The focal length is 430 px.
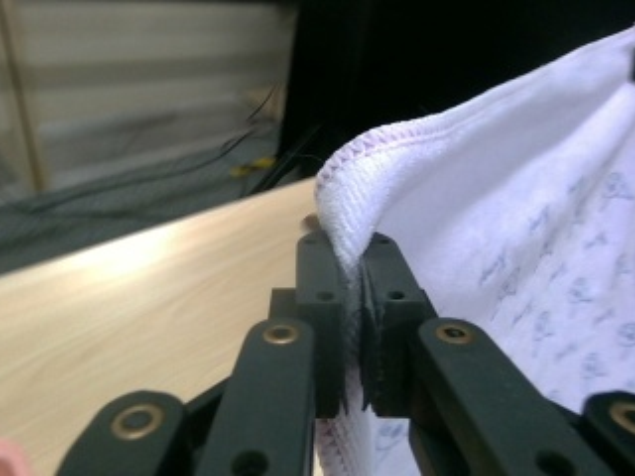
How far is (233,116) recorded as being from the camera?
6.744 ft

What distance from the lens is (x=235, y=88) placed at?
5.889ft

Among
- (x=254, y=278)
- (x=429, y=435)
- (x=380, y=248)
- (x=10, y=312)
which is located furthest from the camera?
(x=254, y=278)

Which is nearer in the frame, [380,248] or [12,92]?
[380,248]

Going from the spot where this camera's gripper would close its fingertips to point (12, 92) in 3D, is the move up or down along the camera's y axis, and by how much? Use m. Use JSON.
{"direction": "up", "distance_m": 0.408}

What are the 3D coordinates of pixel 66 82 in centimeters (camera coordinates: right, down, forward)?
(-74.5, -46.2, 124.2)

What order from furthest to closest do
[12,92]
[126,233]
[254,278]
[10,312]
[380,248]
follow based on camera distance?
[126,233]
[12,92]
[254,278]
[10,312]
[380,248]

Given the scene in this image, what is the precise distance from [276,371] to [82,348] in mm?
327

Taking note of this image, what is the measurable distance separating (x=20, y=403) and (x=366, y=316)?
0.310 metres

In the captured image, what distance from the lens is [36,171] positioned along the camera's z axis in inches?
52.07

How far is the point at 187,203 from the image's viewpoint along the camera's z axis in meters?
1.549

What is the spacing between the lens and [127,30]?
130.3 centimetres

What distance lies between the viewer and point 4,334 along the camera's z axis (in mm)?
322

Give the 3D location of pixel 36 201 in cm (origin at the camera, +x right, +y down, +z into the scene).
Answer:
(-90.6, -11.8, 134.7)

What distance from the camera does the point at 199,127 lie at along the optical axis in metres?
1.939

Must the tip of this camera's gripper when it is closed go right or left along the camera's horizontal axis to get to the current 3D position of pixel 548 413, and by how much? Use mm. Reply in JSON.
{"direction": "right", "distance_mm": 23}

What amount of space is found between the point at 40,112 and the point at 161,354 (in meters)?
1.220

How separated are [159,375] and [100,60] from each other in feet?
4.206

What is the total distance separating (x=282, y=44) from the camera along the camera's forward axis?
1.877 metres

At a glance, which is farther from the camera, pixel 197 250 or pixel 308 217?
pixel 308 217

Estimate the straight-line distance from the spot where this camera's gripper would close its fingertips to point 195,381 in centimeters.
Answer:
26.0

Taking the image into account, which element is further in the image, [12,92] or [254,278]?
[12,92]

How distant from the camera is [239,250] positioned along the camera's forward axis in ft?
1.483

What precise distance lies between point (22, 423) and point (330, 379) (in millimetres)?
299

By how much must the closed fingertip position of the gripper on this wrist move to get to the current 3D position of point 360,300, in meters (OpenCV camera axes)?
(0.004, 0.006, -0.022)

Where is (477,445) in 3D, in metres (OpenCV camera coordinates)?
(0.019, 0.025, 0.052)

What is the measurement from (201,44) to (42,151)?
0.659 m
